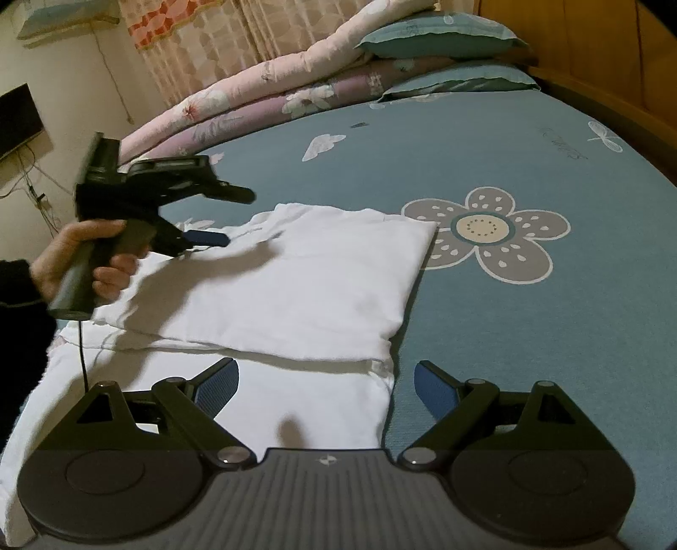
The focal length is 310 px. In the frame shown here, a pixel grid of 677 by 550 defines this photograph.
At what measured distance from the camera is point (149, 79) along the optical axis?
1.948 m

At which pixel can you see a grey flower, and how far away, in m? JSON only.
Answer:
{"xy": [486, 233], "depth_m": 0.238}

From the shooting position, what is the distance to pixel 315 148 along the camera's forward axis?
20.34 inches

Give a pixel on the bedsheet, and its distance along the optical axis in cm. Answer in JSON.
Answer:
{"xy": [507, 329], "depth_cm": 17.0}

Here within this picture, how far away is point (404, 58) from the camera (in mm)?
659

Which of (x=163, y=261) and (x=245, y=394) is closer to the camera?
(x=245, y=394)

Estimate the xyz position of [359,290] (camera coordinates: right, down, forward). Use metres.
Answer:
(0.022, 0.000, 0.220)

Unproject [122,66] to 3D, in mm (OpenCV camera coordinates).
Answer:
(-1789, -1952, 1755)

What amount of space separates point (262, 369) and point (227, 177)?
0.477 metres

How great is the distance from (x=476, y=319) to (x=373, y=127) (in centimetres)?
46.8

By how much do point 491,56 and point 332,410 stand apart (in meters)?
0.912

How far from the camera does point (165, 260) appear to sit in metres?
0.361

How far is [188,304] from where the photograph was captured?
0.900 ft

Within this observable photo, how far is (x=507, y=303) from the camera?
183 mm

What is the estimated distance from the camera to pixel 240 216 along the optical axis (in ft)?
1.307

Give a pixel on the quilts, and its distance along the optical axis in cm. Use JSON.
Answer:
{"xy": [254, 101], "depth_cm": 82.8}

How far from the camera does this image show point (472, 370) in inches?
6.29

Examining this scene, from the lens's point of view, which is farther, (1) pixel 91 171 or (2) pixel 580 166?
(2) pixel 580 166

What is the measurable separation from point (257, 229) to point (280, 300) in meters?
0.142

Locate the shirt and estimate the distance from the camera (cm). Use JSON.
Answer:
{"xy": [271, 292], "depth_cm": 25.1}

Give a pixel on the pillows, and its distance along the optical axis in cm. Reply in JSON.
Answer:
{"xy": [439, 35], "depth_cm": 54.8}

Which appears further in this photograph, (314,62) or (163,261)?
(314,62)
